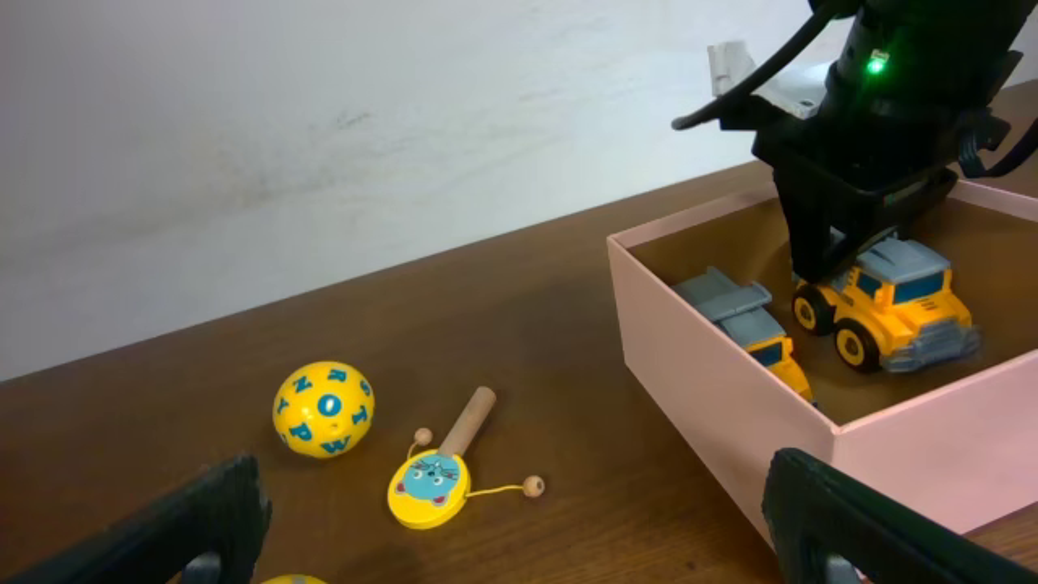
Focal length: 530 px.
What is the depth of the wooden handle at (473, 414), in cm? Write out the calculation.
True size ≈ 5.5 cm
Edges: (447, 457), (489, 389)
Size in pixels = √((489 - 447)² + (457 - 389)²) = 80 px
Distance from the camera = focal length · true size / size in pixels = 530 · 5.5 / 80 = 36.4 cm
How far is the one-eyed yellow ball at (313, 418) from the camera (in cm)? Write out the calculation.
True size ≈ 6.1 cm
Edges: (287, 445), (358, 374)
Size in pixels = √((358 - 287)² + (445 - 374)²) = 100 px
Distance from the camera = focal length · true size / size in pixels = 530 · 6.1 / 100 = 32.3 cm
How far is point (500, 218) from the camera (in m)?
0.621
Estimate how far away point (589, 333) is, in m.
0.422
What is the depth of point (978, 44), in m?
0.195
